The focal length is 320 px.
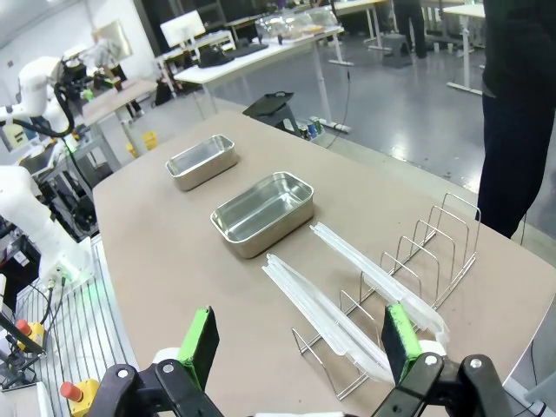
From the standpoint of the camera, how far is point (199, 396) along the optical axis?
0.082 m

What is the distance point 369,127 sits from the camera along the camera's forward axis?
2.459 meters

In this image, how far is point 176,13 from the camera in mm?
4697

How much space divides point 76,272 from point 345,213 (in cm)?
82.0

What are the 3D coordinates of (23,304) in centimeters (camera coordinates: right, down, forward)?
(-91.2, 31.3, 86.8)

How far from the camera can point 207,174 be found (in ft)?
2.676

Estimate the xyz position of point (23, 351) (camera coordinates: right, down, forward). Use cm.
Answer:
(-71.4, 37.9, 64.1)

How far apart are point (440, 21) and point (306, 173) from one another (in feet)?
12.807

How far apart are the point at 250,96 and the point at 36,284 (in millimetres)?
3474

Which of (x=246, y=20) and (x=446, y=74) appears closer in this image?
(x=446, y=74)

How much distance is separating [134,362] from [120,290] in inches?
6.95

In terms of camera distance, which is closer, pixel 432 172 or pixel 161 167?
pixel 161 167

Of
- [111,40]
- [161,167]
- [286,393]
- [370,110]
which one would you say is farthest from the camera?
[111,40]

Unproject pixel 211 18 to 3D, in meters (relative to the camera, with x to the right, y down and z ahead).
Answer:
(-1.013, -3.313, 4.464)

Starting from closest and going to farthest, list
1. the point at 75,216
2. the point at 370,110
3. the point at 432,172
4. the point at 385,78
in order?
the point at 432,172 → the point at 75,216 → the point at 370,110 → the point at 385,78

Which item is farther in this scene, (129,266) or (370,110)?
(370,110)

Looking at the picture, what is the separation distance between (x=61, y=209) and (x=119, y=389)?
256.2 centimetres

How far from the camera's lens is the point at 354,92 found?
9.981ft

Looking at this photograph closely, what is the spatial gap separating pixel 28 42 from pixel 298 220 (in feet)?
19.877

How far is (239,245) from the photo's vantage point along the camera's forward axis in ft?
1.747

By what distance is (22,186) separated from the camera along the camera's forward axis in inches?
27.13

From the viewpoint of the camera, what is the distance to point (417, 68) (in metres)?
3.119

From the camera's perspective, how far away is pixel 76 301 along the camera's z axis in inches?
32.42
